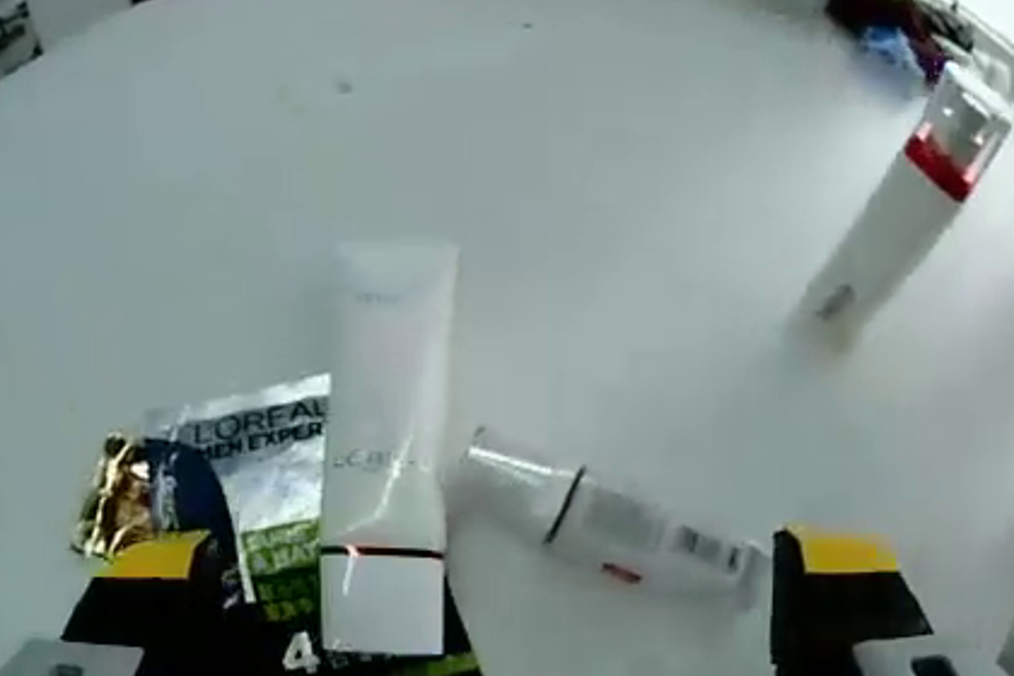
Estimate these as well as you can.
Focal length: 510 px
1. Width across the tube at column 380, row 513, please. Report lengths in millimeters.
40
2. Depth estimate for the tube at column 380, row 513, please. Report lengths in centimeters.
15.6
